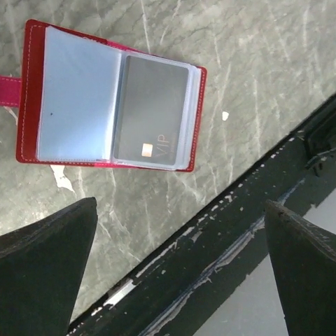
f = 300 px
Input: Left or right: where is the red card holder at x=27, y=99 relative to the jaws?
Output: Left for the red card holder at x=27, y=99.
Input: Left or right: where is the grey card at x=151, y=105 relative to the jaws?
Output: Left for the grey card at x=151, y=105.
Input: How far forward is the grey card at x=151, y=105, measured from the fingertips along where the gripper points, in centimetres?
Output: The grey card at x=151, y=105 is 12.3 cm ahead.
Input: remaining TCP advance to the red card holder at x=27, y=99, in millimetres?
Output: Approx. 95 mm.
